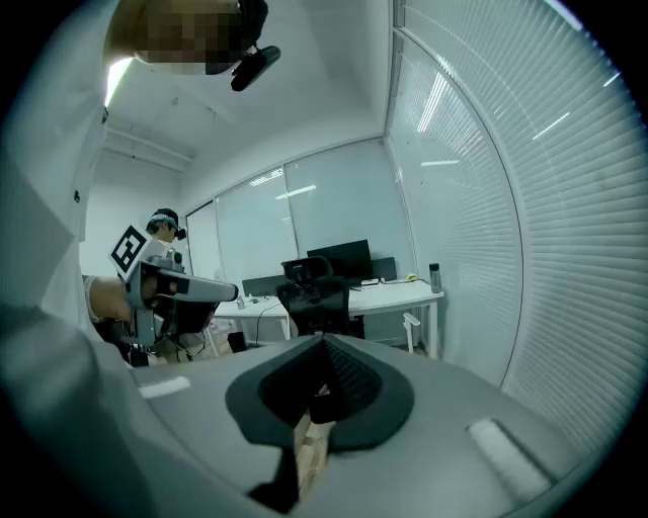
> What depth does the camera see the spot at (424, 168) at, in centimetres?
approximately 87.4 centimetres
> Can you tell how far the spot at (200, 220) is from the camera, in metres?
approximately 2.217 metres
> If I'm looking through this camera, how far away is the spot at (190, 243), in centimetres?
approximately 233.1 centimetres
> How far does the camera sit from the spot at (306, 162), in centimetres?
approximately 166.8 centimetres
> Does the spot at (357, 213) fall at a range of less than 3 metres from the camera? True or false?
true
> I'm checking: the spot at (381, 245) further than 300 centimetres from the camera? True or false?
false
